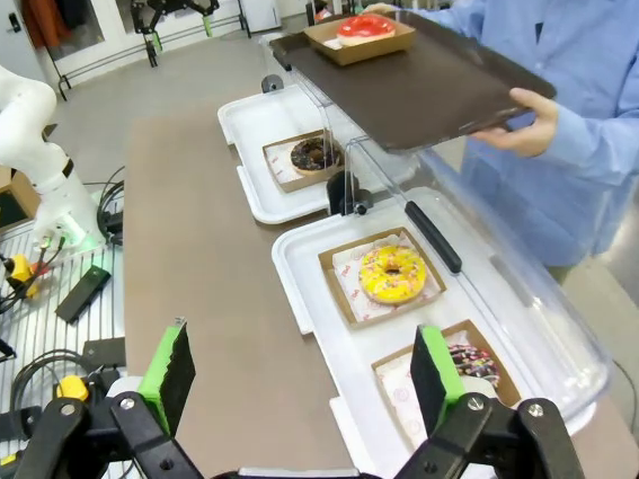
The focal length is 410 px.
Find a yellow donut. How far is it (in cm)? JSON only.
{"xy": [392, 275], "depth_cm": 54.3}
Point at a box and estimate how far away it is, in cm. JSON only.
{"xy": [327, 256], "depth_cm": 59.6}
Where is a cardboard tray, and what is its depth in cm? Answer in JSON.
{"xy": [309, 180], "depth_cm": 72.8}
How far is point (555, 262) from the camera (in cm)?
59.3
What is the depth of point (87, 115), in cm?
320.0
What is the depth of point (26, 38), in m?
3.035
